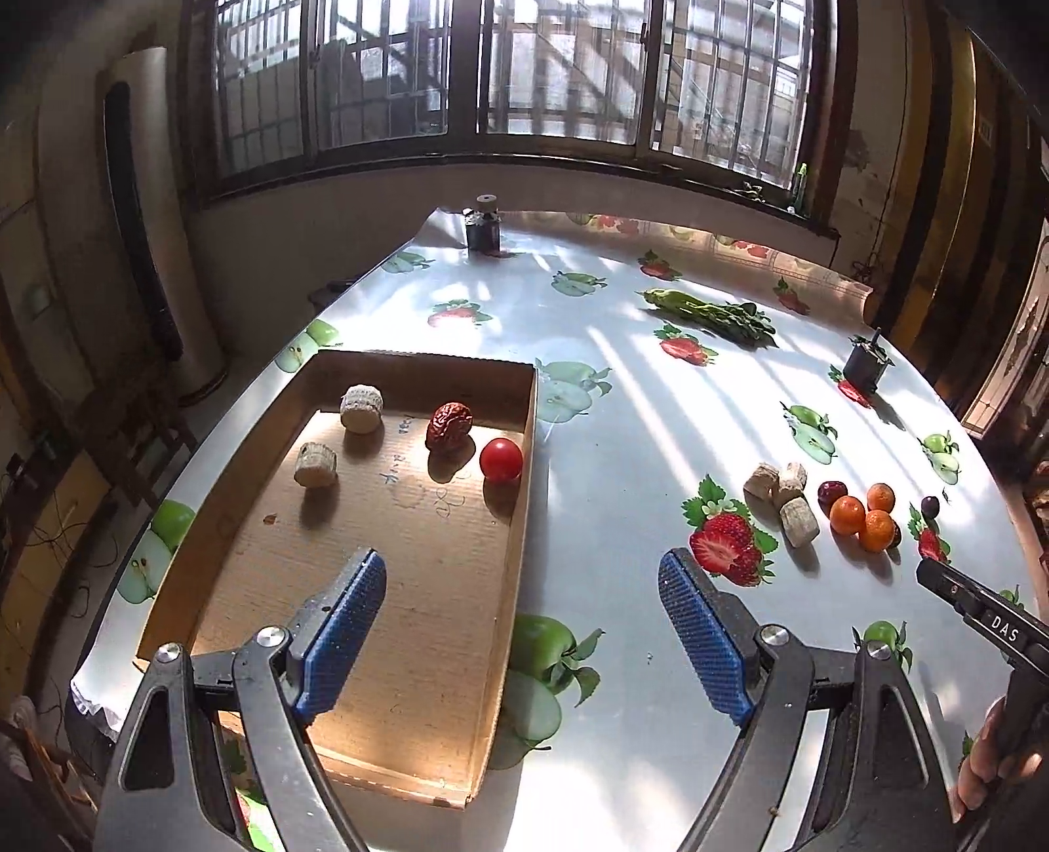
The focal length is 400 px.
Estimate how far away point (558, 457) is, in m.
0.305
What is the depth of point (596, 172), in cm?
105.9
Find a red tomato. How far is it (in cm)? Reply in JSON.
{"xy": [500, 459], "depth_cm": 26.7}
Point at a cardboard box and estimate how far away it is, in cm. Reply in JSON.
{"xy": [410, 729], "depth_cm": 16.1}
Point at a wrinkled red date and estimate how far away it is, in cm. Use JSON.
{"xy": [450, 424], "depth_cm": 28.7}
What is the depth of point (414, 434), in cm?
30.9
